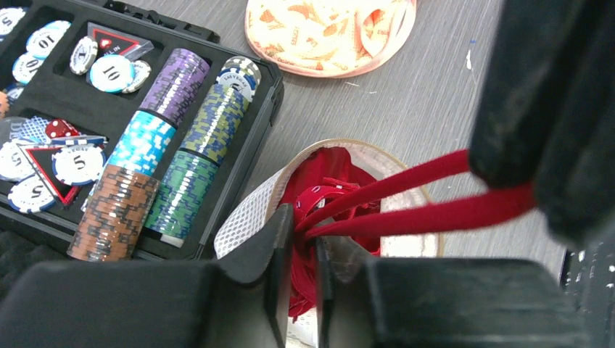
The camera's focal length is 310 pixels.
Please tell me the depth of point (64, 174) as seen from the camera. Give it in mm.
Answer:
261 mm.
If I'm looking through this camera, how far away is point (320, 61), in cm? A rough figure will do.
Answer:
35 cm.
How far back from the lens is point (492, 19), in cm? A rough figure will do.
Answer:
40 cm.
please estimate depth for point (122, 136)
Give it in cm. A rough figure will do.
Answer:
27 cm.
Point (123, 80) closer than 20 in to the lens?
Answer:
Yes.
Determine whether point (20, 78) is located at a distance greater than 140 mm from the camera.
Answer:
Yes.
